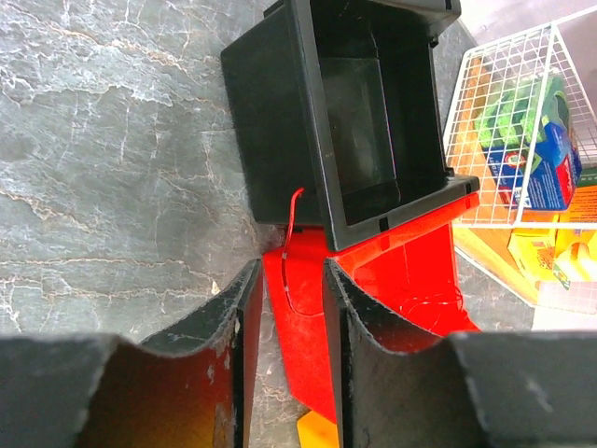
Which is farther out, the point at (99, 87) or the point at (491, 285)?
A. the point at (491, 285)
B. the point at (99, 87)
A
Which is farther out, the point at (416, 291) or the point at (290, 272)?
A. the point at (416, 291)
B. the point at (290, 272)
A
Which is farther out, the point at (248, 258) or the point at (591, 192)?
A. the point at (248, 258)
B. the point at (591, 192)
B
Guess how far the point at (519, 55) is from the lens.
A. 9.0 cm
B. 35.4 cm
C. 17.9 cm
B
